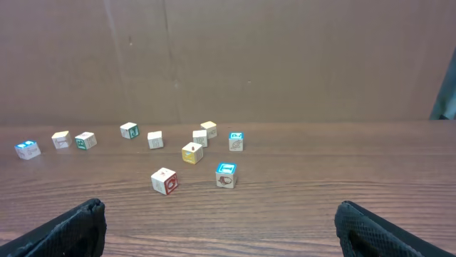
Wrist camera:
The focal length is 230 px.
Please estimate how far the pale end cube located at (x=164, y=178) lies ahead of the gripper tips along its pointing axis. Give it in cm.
About 23.5 centimeters, forward only.
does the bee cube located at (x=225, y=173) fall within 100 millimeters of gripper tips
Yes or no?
No.
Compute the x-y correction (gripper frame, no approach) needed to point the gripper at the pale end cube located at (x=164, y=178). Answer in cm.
Go 10.2 centimeters to the left and 16.0 centimeters down.
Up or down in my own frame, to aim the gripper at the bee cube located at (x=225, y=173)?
In gripper coordinates, pointing straight at the bee cube located at (x=225, y=173) requires the gripper to move down.
